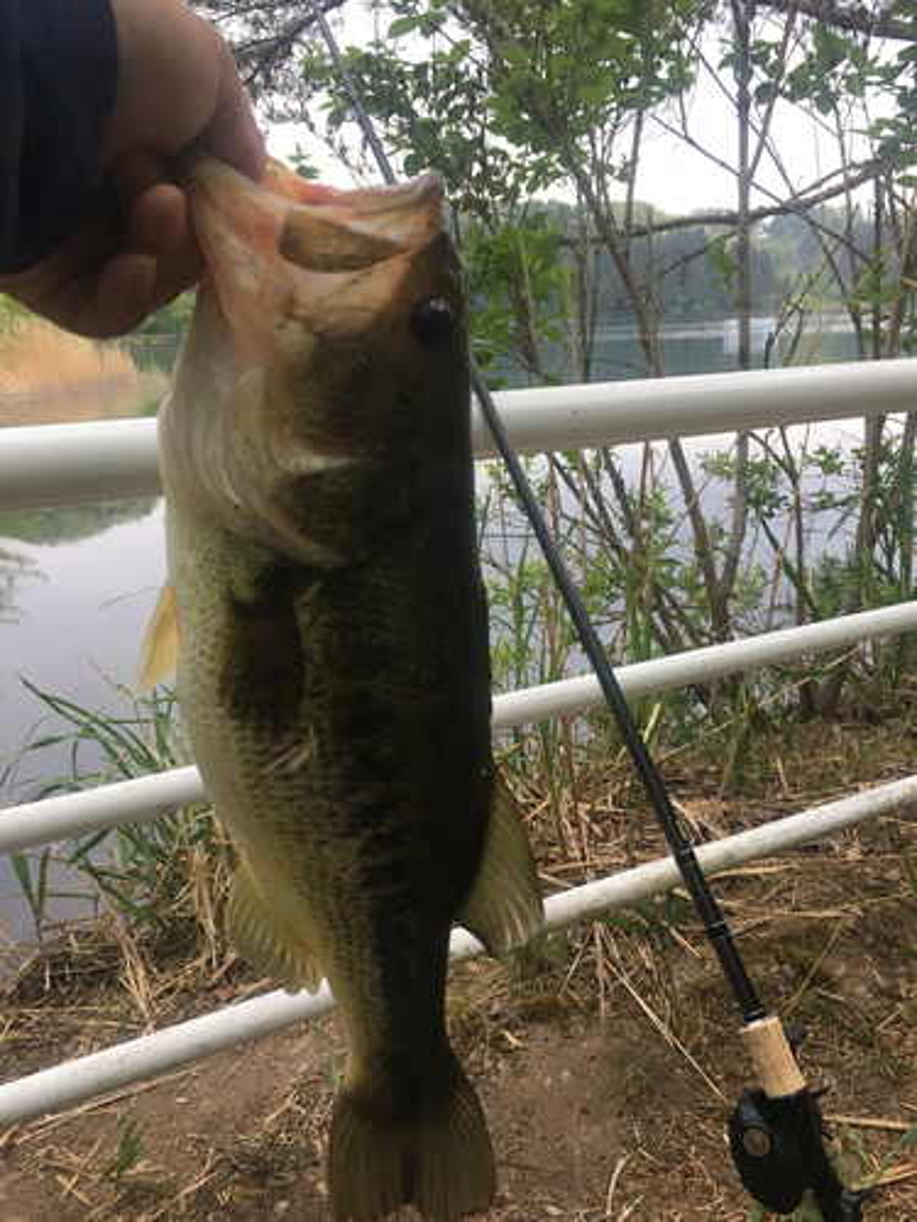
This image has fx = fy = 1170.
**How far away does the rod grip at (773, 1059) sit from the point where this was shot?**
74.0 centimeters

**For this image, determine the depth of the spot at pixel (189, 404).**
57.1 centimeters

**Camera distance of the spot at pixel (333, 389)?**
59.1 centimeters

